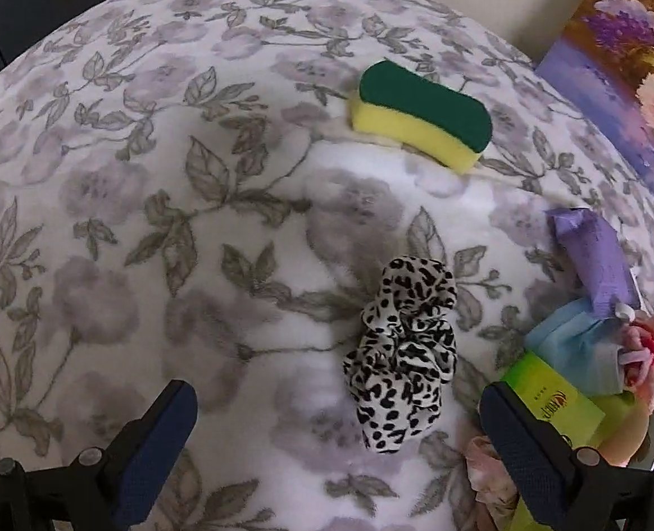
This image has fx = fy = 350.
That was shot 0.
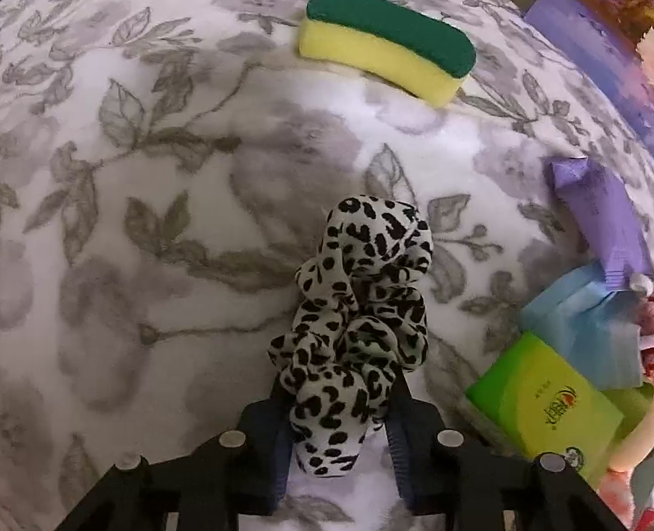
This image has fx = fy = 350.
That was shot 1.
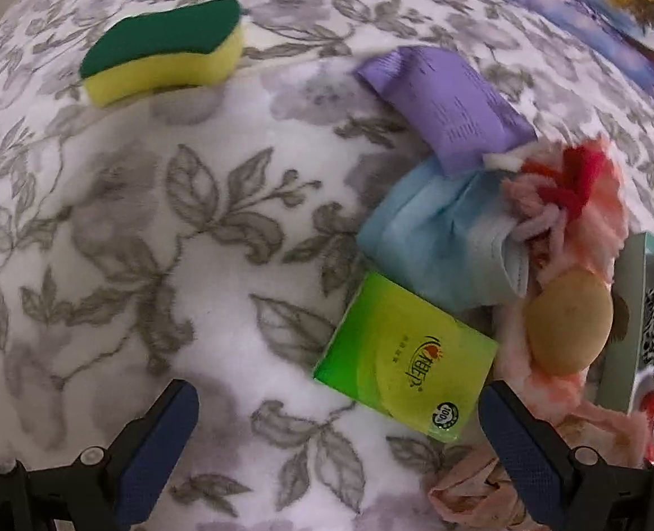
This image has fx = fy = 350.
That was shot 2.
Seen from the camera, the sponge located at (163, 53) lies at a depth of one hundred forty-four millimetres.
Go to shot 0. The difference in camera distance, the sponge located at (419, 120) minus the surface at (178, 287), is twenty-seven millimetres.
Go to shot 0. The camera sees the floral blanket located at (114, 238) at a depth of one hundred eighty millimetres.
